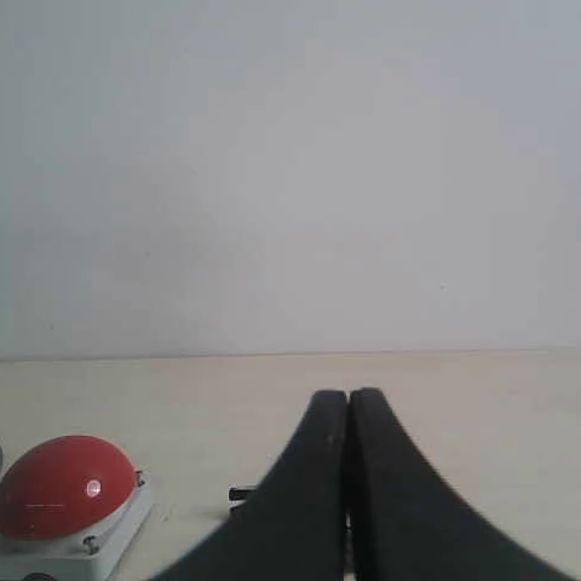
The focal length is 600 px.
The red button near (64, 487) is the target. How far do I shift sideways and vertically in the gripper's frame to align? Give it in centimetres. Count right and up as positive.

[-18.0, -19.8]

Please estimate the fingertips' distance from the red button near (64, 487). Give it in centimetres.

34.5

